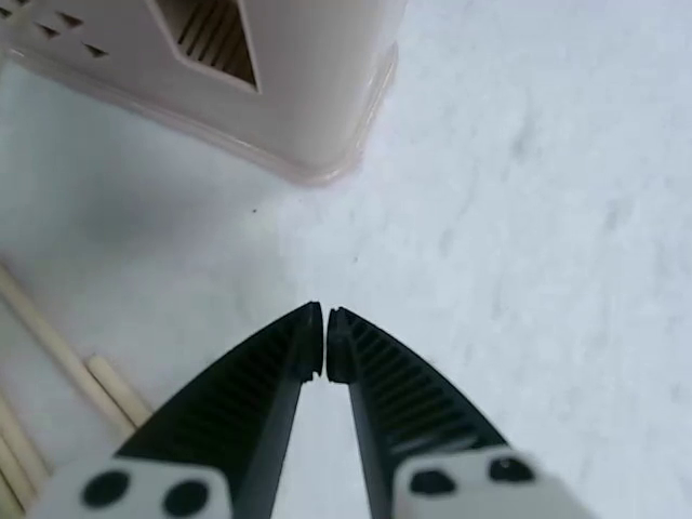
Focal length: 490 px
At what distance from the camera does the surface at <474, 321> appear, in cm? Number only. 18.6
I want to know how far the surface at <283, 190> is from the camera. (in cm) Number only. 18.8
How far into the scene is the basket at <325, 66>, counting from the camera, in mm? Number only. 114
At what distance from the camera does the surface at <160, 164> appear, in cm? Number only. 18.6
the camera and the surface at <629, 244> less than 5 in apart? No.
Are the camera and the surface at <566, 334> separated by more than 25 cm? No.
